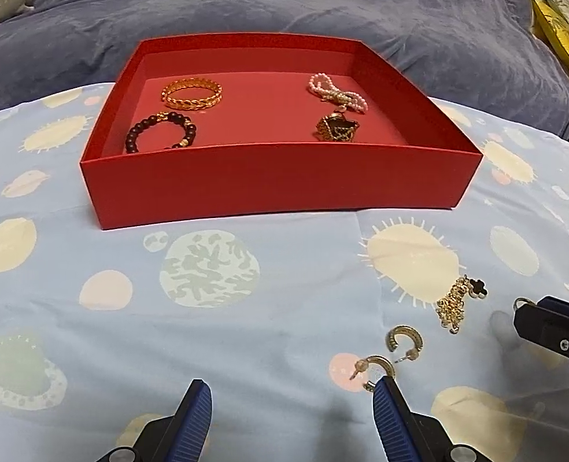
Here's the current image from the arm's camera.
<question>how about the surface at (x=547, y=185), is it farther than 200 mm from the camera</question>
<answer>yes</answer>
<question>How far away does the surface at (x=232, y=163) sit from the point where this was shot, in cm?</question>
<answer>It's roughly 18.3 cm from the lens.</answer>
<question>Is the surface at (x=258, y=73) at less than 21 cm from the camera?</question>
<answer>no</answer>
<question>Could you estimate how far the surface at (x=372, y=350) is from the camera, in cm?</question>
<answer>Somewhere near 15.9 cm.</answer>
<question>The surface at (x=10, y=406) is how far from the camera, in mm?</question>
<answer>It's 114 mm away.</answer>
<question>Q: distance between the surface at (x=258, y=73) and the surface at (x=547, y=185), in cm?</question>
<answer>I get 33.8 cm.</answer>
